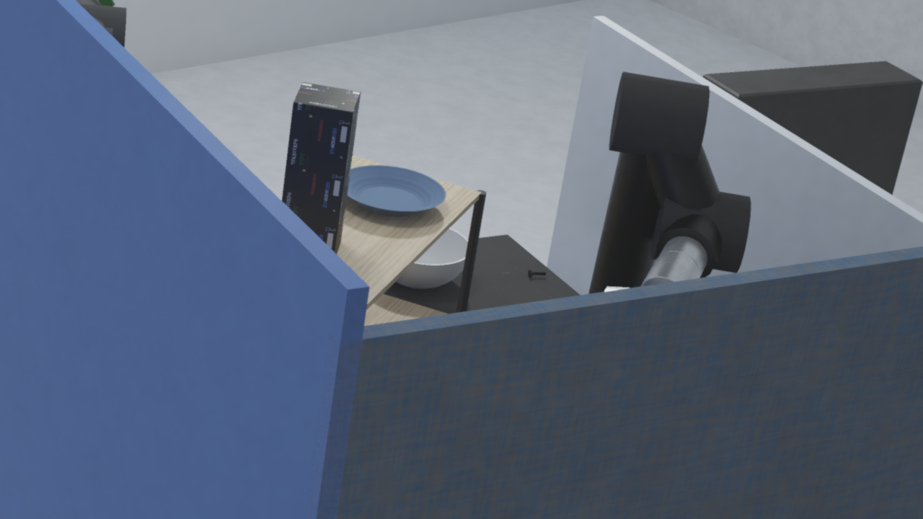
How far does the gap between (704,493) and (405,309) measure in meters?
0.99

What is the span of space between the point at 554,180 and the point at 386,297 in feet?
7.99

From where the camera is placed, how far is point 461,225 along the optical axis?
4.83 m

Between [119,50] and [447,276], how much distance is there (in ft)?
3.30

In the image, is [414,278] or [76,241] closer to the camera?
[76,241]

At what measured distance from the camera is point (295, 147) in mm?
2337

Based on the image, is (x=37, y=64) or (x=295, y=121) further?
(x=295, y=121)

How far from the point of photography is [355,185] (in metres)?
2.61

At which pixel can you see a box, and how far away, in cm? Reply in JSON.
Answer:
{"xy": [321, 158], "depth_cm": 234.0}

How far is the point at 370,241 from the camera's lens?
2483mm

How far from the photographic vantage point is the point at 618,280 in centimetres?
238.6

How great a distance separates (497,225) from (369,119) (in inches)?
27.77

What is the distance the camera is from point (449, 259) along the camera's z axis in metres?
2.91

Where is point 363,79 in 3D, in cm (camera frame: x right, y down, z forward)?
(-29.5, -53.9, 566.5)

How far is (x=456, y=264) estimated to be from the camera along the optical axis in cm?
281.3

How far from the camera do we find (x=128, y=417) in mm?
1946

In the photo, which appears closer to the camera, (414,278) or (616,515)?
(616,515)

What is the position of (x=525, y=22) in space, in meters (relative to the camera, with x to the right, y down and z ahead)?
(0.215, -0.799, 6.376)
